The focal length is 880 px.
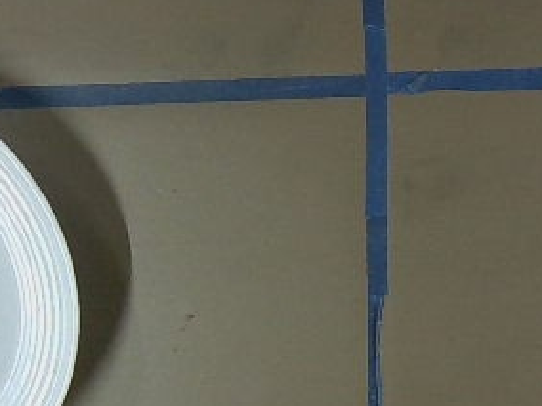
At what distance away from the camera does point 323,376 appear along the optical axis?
17.28 inches

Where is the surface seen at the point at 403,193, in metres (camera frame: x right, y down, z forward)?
(0.064, -0.005, 0.420)

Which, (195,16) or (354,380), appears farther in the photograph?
(354,380)

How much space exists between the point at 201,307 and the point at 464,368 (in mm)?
135

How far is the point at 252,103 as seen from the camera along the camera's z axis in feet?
1.369

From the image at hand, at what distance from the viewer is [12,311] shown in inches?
16.59

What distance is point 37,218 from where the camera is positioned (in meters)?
0.401

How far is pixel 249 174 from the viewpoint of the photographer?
1.388 ft

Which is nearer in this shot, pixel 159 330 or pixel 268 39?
pixel 268 39

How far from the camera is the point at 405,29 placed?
407 mm

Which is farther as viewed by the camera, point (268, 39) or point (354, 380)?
point (354, 380)

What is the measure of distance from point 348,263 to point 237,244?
0.055 meters

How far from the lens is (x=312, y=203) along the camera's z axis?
42.4 cm

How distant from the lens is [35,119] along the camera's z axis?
42.5cm

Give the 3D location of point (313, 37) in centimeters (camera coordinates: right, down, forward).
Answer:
(2.0, -7.6, 41.0)

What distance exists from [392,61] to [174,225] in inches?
5.09

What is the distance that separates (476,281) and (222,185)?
0.132 m

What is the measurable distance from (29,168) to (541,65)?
24.5 cm

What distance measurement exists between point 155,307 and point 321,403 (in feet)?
0.316

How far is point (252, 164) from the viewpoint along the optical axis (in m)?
0.422

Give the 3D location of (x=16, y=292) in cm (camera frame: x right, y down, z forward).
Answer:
(-11.8, 4.2, 41.7)
